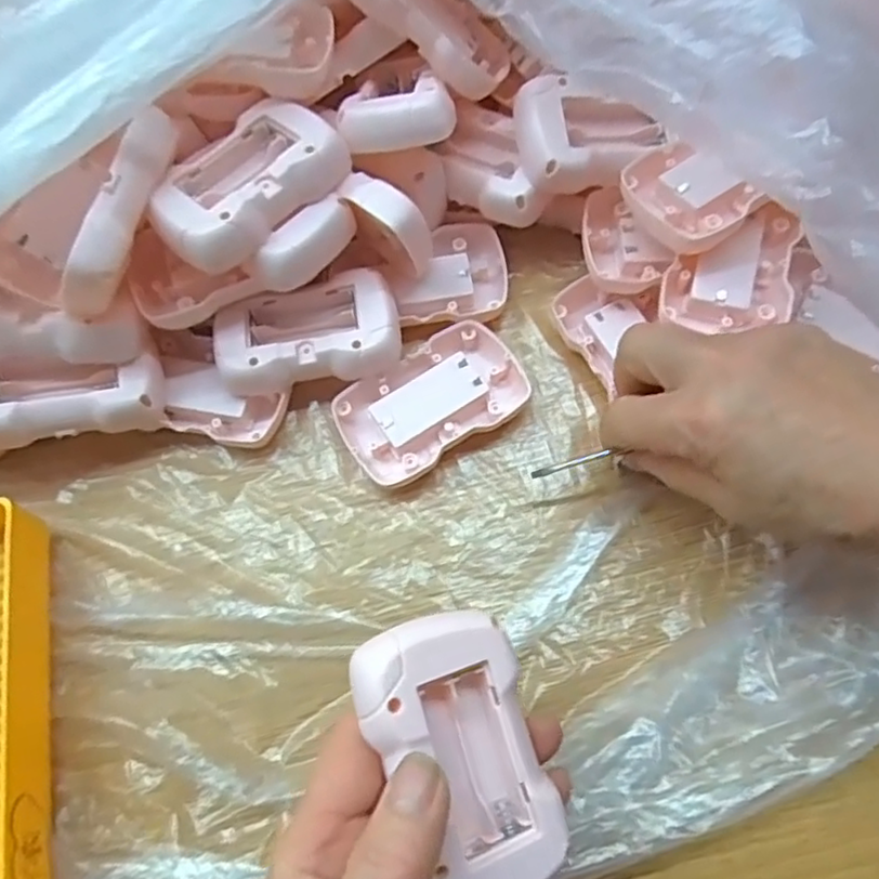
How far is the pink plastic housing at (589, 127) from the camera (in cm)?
33.2
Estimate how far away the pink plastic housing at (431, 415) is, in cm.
33.8
